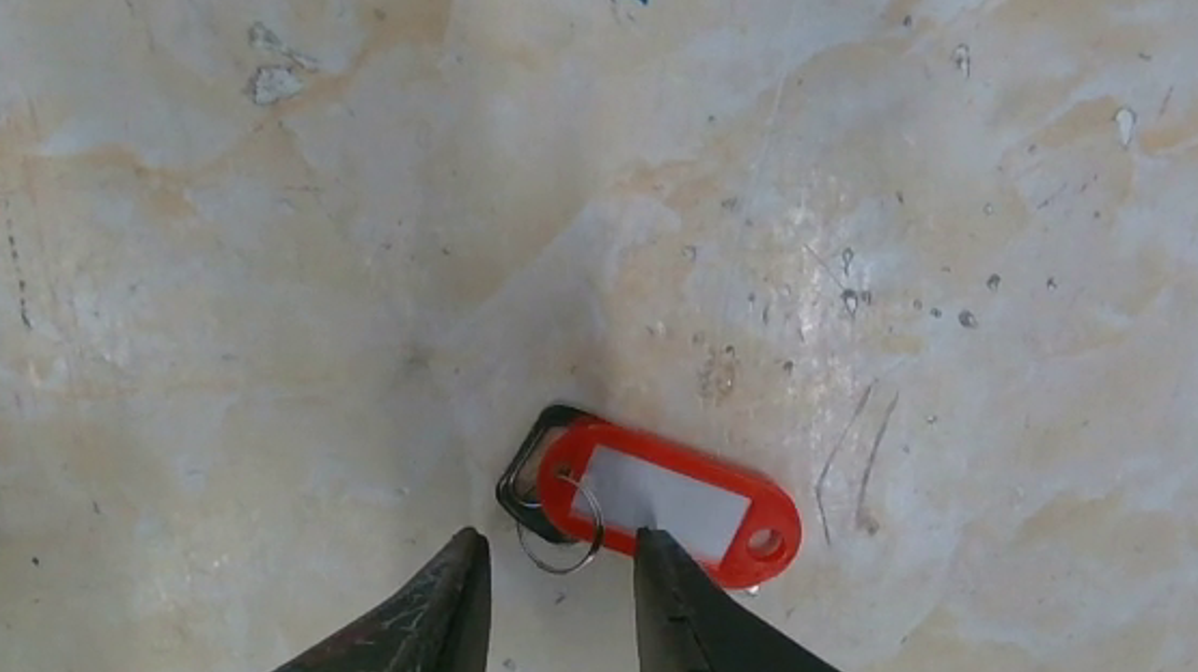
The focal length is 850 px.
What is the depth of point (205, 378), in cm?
14.7
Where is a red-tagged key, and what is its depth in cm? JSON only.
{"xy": [733, 520], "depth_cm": 15.5}
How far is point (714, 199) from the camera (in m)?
0.140
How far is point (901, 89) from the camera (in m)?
0.136
